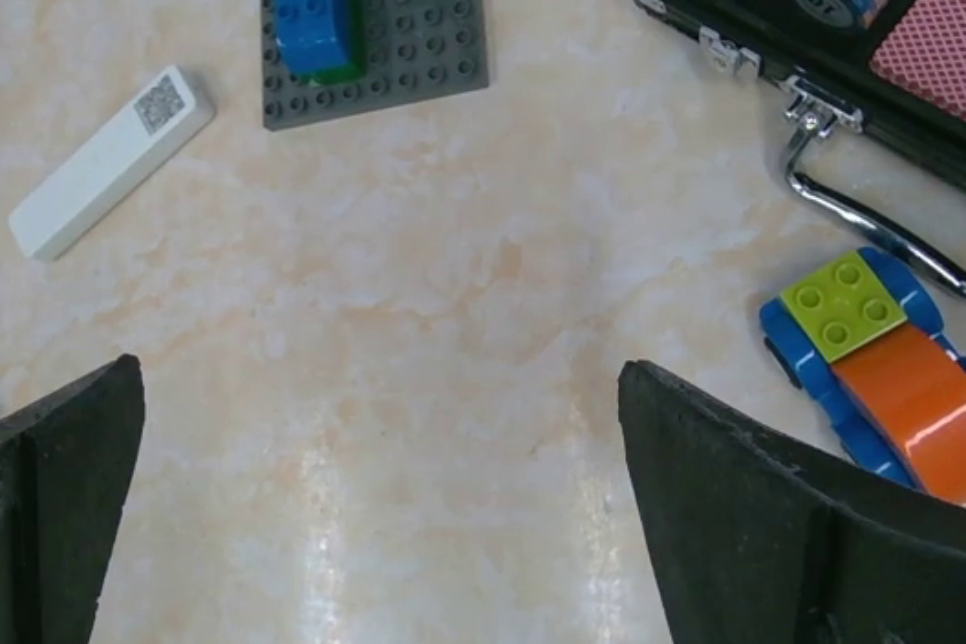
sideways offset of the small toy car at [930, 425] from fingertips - Right by 7.2 inches
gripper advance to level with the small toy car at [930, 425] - 1.9 inches
